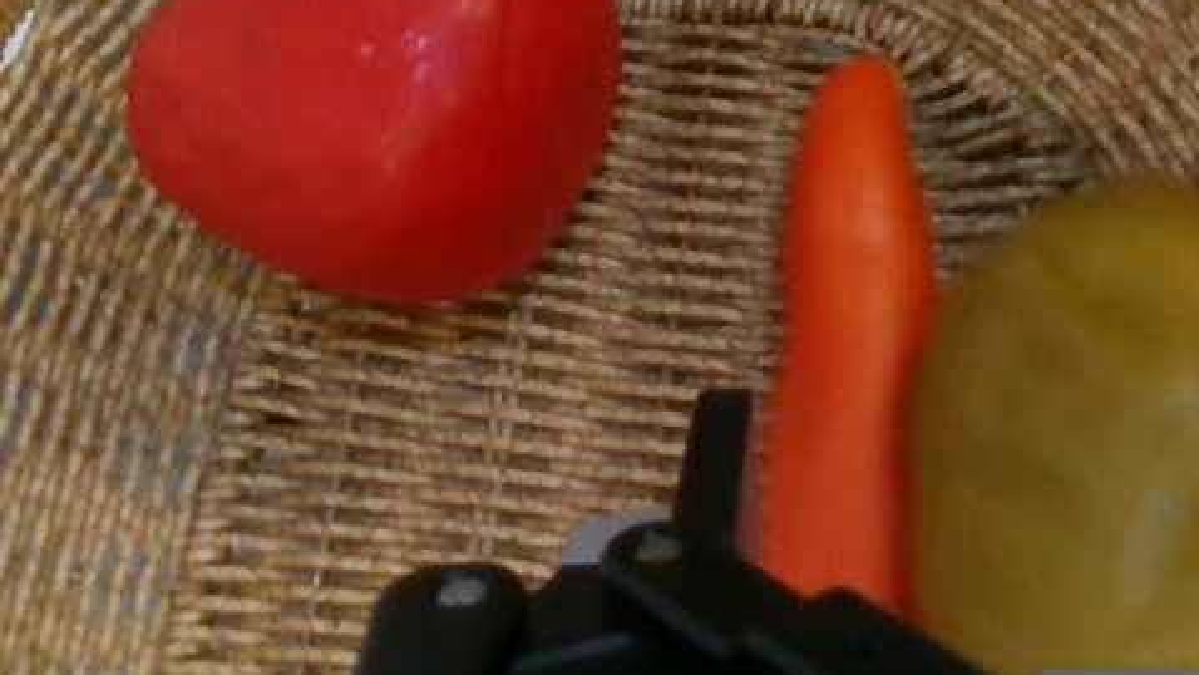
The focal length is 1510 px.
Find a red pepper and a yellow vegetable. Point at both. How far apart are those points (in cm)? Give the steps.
Red pepper: at (377, 69), depth ≈ 23.0 cm
Yellow vegetable: at (1135, 412), depth ≈ 19.2 cm
Difference in the image plane ≈ 11.6 cm
Depth difference = 23.0 - 19.2 = 3.8 cm
Straight-line distance = √(difference in the image plane² + depth difference²) = √(11.6² + 3.8²) = 12.2 cm
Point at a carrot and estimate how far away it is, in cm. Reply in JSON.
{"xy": [856, 242], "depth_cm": 25.7}
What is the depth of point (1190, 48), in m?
0.267
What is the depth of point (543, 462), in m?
0.277
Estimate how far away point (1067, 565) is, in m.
0.187
